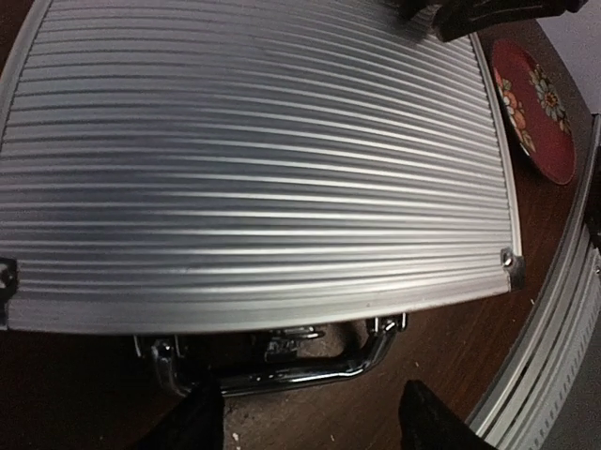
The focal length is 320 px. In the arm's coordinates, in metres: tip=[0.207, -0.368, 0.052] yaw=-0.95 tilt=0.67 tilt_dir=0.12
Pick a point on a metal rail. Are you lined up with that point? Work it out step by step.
Metal rail: at (545, 356)
Spot straight below the gripper: (277, 366)
Error right in the picture ~ 0.253 m
Error up in the picture ~ -0.040 m, after correcting for the viewing angle (in raw pixels, the point is above the landing spot)
Picture right, in the arm's axes = (cos(yaw), sin(yaw)) = (cos(-0.95), sin(-0.95)) = (0.582, -0.813)
Picture up, in the arm's axes = (-sin(yaw), cos(yaw)) = (0.813, 0.582)
Move = error right * picture right + error up * picture up = 0.253 * (0.582, -0.813) + (-0.040) * (0.813, 0.582) = (0.115, -0.229) m
Target = tip + move = (0.207, -0.368) + (0.115, -0.229) = (0.322, -0.597) m
Length of the move = sqrt(0.115**2 + (-0.229)**2) = 0.256 m
Lined up (within 0.02 m)? 0.256 >= 0.02, so no
